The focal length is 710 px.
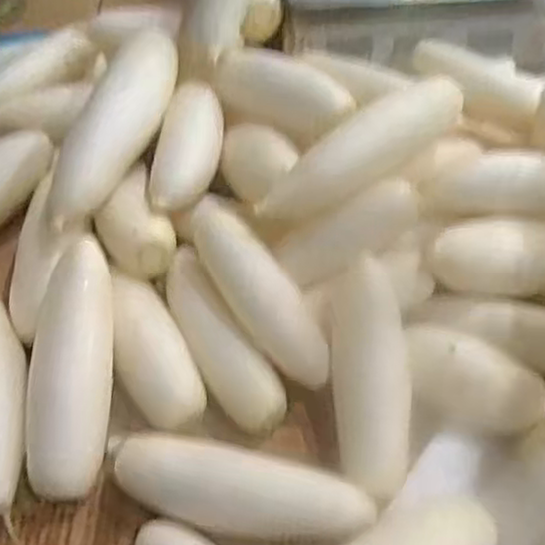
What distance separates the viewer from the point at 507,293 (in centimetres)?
64.2

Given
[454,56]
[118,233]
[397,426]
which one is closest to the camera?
[397,426]

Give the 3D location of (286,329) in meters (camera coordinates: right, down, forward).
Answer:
(0.012, 0.049, 0.611)

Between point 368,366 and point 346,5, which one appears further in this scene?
point 346,5

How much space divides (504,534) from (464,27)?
61.9cm

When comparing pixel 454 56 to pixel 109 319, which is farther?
pixel 454 56

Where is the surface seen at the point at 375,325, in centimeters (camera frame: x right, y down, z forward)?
(8.3, 4.4, 58.9)

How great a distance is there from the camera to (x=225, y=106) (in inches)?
29.75

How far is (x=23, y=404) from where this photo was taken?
1.868 feet

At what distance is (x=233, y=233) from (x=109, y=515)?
256 mm

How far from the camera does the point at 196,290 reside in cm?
63.2

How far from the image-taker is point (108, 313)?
60.0 centimetres

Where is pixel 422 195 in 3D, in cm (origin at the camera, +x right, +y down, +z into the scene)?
(13.3, -6.9, 65.1)

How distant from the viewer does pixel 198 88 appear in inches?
28.95

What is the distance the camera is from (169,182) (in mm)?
668

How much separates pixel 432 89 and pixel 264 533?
397 millimetres

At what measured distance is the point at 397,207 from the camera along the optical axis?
0.65 metres

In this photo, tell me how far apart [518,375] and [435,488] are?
0.11m

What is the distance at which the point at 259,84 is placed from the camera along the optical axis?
28.52 inches

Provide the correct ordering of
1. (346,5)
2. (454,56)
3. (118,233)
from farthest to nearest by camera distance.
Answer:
1. (346,5)
2. (454,56)
3. (118,233)

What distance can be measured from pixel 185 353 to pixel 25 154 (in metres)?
0.28

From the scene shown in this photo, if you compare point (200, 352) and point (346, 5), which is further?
point (346, 5)

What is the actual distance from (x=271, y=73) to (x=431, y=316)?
28.4cm
